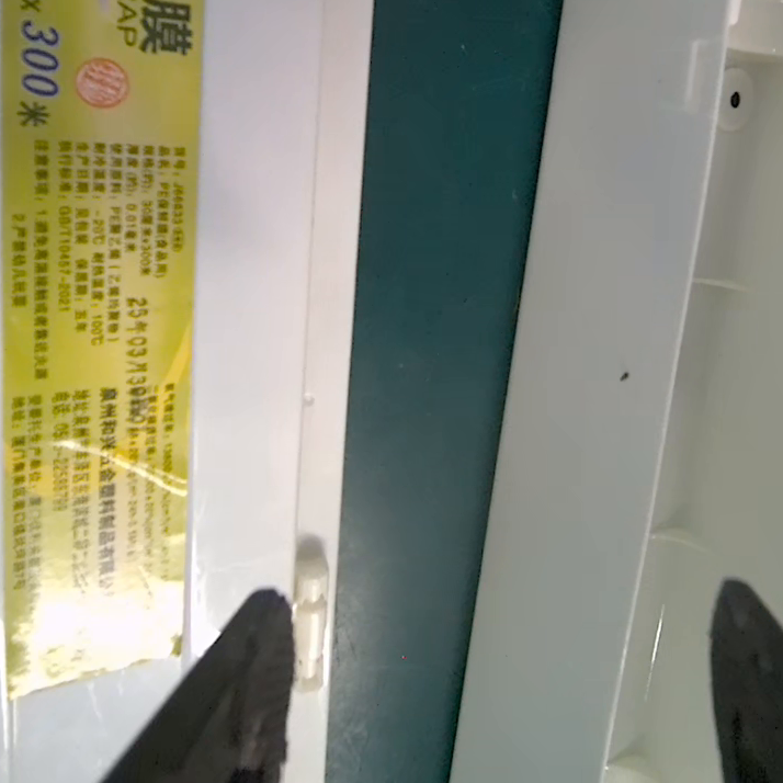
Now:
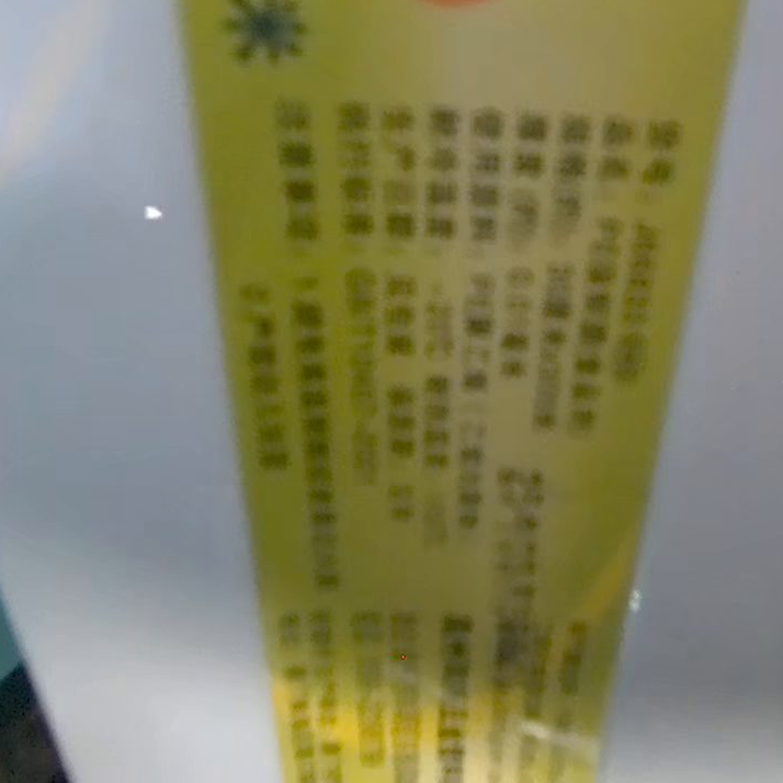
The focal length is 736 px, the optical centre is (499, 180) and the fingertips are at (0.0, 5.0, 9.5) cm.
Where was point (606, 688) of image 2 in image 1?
[187, 423]
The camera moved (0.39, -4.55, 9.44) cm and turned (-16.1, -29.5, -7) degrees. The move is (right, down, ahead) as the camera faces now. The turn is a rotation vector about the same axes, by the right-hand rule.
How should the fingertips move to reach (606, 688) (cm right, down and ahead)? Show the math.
Match in image 1: (187, 423)
Lens distortion: small
Without the rotation = (187, 423) rotated by (16.1, 29.5, 7) degrees = (577, 182)
Parallax in y = 182 − 688 = -506 px
Pixels from centre = 182 − 180 = 2 px
Depth = (focal length × move down − pixels from centre × move ahead) / parallax = (736 × (-4.55) − 2 × 9.44) / (-506) = (-3348.8 − 18.88) / (-506) = -3367.68 / (-506) = 6.7 cm
Right of the camera ≈ 1.0 cm
Down from the camera ≈ 4.3 cm
From the fingertips = (right, down, depth) − fingertips = (1.0, 4.3, 6.7) − (0.0, 5.0, 9.5) = (1.0, -0.7, -2.8) cm
Between the fingers? no
